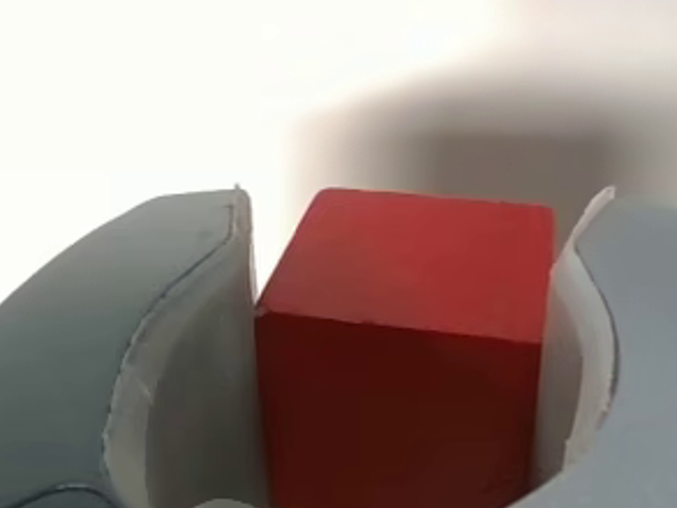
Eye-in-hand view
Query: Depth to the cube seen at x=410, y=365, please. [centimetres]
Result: approximately 11.4 centimetres
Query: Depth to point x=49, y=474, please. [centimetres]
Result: approximately 7.4 centimetres
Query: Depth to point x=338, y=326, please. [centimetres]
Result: approximately 11.4 centimetres
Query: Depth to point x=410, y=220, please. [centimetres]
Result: approximately 13.8 centimetres
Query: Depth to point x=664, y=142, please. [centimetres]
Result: approximately 20.7 centimetres
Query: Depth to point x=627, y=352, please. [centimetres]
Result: approximately 8.1 centimetres
